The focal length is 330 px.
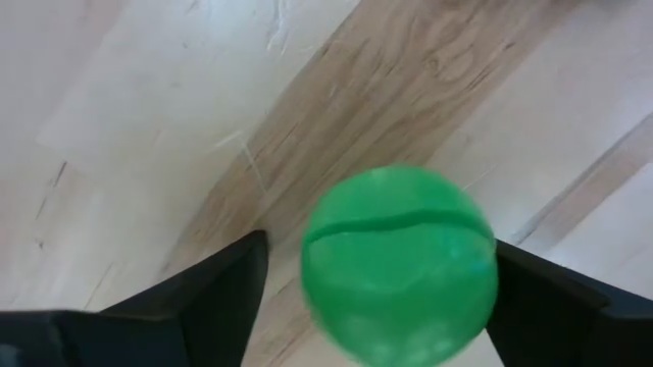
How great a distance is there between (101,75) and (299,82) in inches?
2.08

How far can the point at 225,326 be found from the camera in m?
0.08

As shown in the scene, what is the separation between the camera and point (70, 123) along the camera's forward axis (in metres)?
0.09

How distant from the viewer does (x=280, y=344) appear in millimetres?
122

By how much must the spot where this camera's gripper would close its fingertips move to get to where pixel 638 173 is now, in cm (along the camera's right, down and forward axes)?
(9.4, -2.4, 0.1)

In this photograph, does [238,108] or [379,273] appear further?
[238,108]

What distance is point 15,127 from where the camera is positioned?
0.295ft

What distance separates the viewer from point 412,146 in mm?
101

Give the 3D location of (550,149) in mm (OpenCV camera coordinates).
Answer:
(71, -12, 105)

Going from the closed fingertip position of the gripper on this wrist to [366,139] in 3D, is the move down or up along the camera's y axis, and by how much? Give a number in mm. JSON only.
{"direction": "up", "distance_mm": 33}

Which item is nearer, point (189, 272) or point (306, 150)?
point (189, 272)

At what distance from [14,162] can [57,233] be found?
24mm

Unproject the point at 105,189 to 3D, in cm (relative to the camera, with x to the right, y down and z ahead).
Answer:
(-6.7, 0.1, 9.8)

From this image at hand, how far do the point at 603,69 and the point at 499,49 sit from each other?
0.112ft

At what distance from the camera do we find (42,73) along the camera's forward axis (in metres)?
0.09

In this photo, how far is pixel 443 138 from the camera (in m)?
0.10

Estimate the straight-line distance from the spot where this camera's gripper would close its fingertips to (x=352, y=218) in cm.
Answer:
3.7

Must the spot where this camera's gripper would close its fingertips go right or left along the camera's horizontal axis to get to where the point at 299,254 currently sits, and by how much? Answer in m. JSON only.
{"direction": "left", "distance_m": 0.020}

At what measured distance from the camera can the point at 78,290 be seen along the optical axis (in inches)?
4.24

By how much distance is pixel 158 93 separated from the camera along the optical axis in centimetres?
9.0

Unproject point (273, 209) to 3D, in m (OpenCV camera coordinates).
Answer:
(-0.018, 0.007, 0.104)

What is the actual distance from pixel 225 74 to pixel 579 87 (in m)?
0.10

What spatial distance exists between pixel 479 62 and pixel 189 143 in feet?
0.28

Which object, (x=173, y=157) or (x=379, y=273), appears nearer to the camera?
(x=379, y=273)

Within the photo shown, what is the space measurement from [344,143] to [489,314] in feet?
0.19
